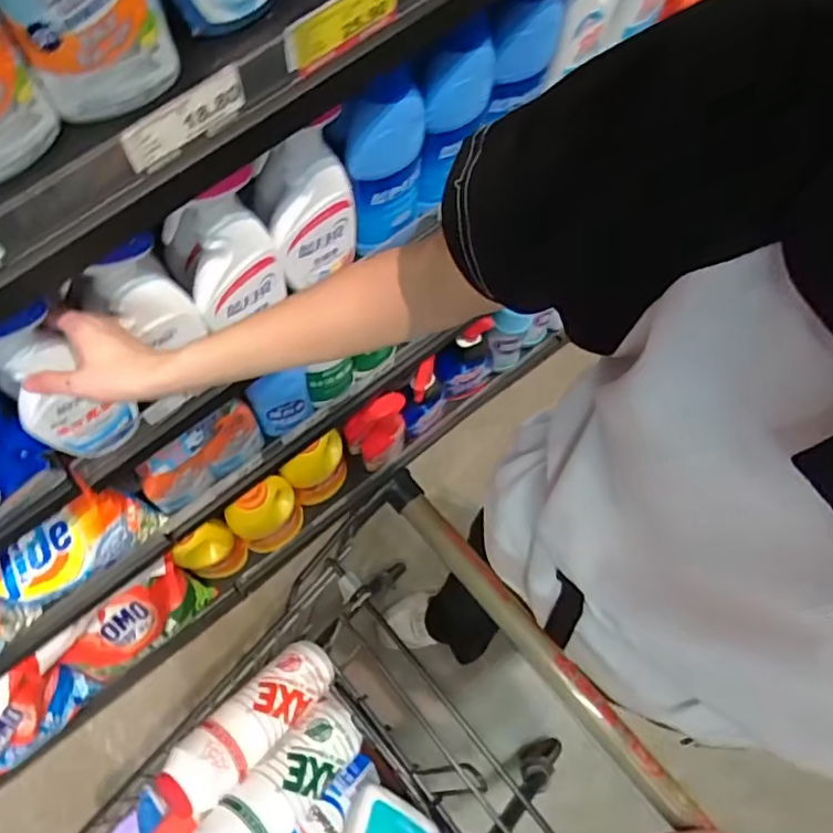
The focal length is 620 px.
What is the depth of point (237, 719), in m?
0.627
